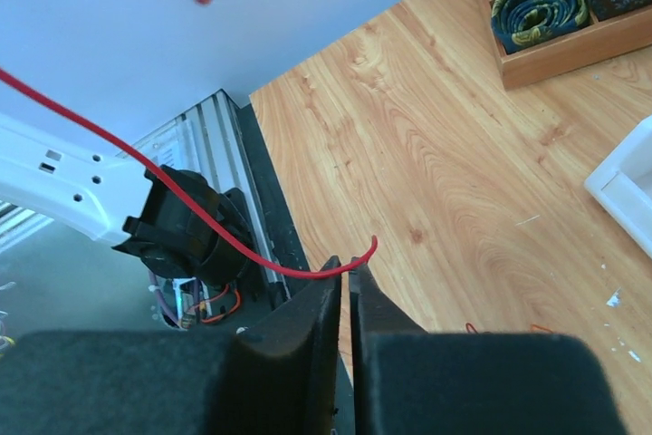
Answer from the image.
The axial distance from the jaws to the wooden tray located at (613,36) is 0.288 metres.
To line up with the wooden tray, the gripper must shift right.
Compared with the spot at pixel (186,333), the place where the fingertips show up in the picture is higher.
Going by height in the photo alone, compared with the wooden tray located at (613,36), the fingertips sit lower.
